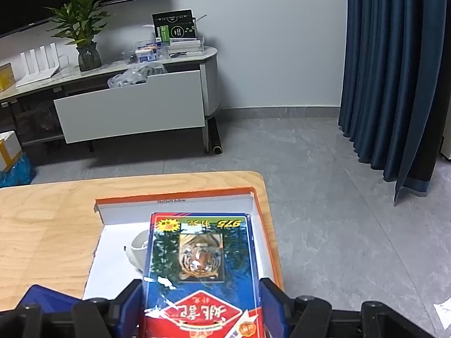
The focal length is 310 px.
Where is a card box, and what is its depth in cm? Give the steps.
Location: (201, 285)
Endpoints: (144, 280), (258, 282)
Span in pixels = √((258 - 144)² + (282 - 280)²) = 114 px
Physical span ≈ 5.3 cm
Depth = focal length · physical span / span in pixels = 310 · 5.3 / 114 = 14.4 cm
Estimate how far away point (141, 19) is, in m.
1.319
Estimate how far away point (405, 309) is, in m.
0.687
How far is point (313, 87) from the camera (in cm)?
154.9
